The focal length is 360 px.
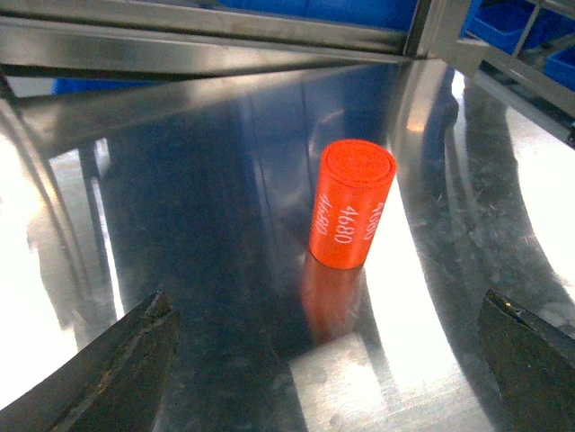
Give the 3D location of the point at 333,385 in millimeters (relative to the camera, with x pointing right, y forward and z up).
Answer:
(23, 212, -95)

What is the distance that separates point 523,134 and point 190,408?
1.579 feet

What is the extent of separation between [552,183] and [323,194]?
0.293 m

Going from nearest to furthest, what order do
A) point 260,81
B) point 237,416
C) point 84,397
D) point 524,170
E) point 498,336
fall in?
point 84,397 < point 498,336 < point 237,416 < point 524,170 < point 260,81

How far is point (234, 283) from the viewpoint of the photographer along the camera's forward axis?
0.260 meters

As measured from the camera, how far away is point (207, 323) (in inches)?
9.30

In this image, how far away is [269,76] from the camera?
522 mm

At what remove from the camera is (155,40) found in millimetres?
450

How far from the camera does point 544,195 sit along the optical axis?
0.363 metres

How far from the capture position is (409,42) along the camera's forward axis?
0.572 meters

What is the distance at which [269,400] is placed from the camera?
8.05 inches

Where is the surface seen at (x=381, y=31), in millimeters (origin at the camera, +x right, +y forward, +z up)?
(141, 580, 310)

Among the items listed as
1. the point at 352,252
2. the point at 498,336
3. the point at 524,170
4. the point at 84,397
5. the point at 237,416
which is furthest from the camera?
the point at 524,170

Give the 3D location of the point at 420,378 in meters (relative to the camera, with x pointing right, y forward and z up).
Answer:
(0.076, 0.219, -0.094)

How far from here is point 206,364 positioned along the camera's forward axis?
0.217 meters

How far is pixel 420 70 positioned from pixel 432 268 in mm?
417

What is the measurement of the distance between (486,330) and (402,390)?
0.443 ft

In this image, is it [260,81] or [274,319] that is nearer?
[274,319]

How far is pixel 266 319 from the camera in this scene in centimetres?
24.2

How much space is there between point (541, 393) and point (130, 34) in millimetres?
525

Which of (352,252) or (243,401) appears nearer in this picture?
(243,401)

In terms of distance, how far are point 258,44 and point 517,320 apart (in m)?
0.521

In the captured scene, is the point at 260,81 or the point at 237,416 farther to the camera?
the point at 260,81
